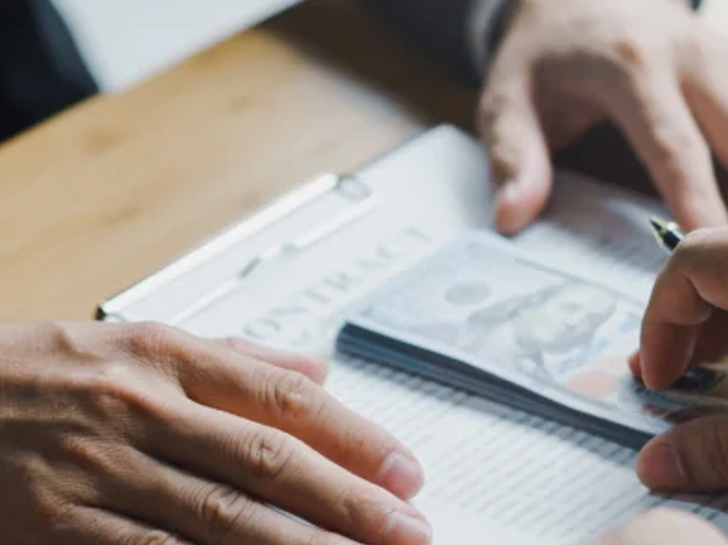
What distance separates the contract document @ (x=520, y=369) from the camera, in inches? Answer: 33
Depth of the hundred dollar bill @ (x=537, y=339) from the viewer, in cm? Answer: 85
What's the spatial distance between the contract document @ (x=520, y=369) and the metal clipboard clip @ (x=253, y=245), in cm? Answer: 12
